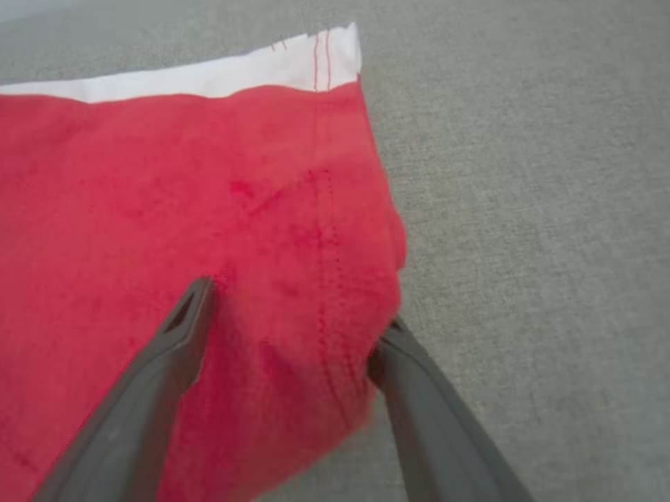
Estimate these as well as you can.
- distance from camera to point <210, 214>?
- 5.0 in.
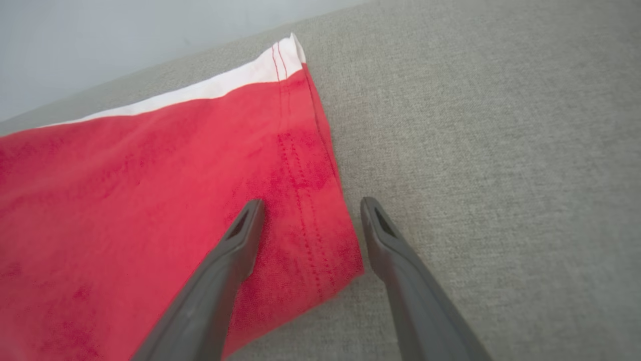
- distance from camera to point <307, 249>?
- 4.2 in.
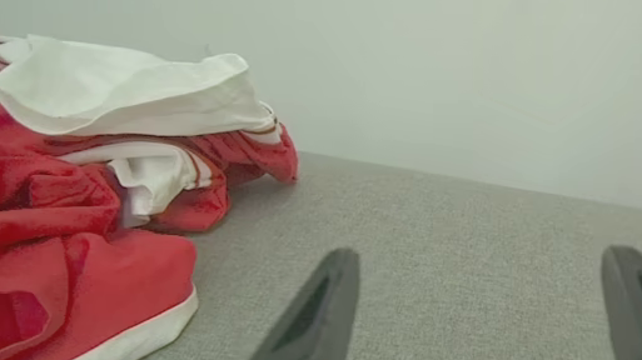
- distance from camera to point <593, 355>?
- 10.9 in.
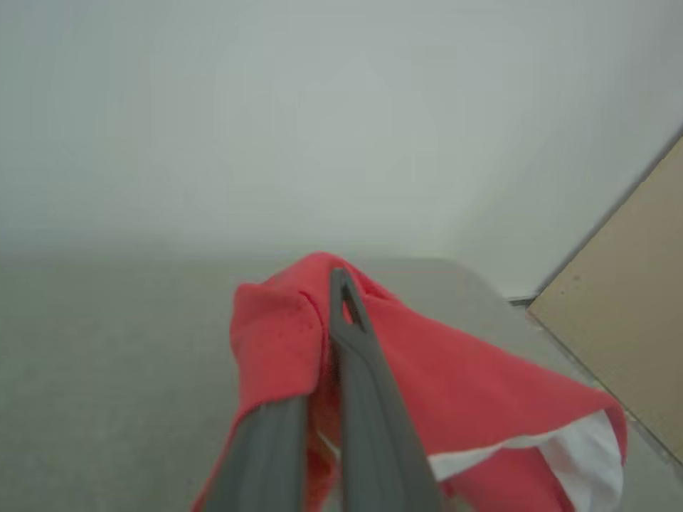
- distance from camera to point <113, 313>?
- 9.8 in.
